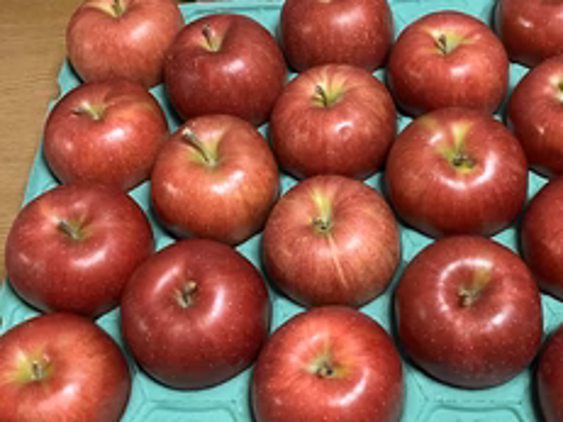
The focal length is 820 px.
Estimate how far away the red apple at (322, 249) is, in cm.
51.9
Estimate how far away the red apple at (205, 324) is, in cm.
50.1
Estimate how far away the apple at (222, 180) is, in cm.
56.0
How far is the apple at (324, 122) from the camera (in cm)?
57.0
